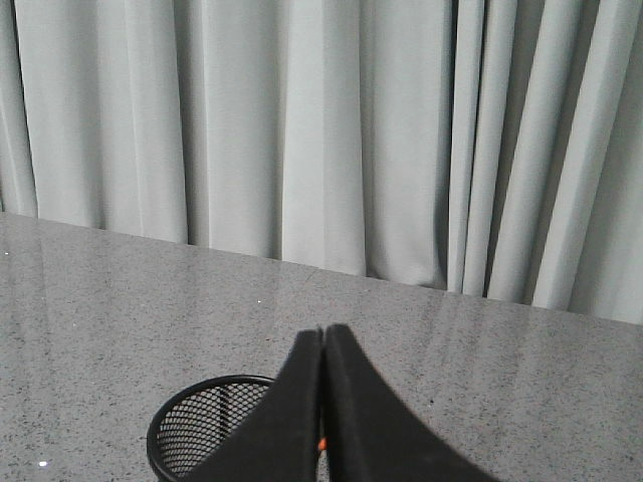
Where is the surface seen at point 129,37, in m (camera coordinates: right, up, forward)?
(-0.267, 0.263, 0.676)

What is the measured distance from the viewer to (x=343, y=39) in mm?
623

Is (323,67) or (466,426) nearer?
(466,426)

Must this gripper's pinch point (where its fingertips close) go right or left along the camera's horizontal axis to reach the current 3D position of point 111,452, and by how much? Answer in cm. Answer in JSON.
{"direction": "left", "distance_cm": 15.5}

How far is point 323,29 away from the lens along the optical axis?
617mm

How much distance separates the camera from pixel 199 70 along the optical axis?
705mm

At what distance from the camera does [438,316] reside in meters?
0.60

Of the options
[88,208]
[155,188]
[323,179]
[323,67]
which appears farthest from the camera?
[88,208]

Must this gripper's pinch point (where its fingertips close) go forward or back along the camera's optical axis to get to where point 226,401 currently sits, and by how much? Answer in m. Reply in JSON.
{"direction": "forward", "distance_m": 0.185}

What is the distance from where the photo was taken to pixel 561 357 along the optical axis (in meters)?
0.53

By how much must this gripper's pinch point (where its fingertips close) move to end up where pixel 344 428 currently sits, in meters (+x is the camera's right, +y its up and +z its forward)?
(0.002, 0.002, -0.044)

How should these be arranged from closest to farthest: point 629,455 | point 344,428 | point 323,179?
point 344,428, point 629,455, point 323,179

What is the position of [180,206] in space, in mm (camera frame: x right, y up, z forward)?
(-224, 37, 761)

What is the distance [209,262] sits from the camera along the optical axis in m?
0.71

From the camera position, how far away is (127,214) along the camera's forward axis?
80.0 cm

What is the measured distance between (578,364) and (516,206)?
0.22 m

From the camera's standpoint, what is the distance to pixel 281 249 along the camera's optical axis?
759mm

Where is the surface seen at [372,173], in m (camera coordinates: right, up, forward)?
(0.067, 0.082, 0.703)

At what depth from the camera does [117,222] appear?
2.684 feet

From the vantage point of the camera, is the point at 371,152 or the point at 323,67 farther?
the point at 371,152

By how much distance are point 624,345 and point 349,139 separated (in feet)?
1.35

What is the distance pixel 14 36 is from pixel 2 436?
0.62 m

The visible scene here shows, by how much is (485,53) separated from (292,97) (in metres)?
0.25

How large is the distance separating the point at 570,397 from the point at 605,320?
0.21 m

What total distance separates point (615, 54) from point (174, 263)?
614 mm

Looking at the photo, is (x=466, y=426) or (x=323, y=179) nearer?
(x=466, y=426)

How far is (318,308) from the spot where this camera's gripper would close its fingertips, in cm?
48.1
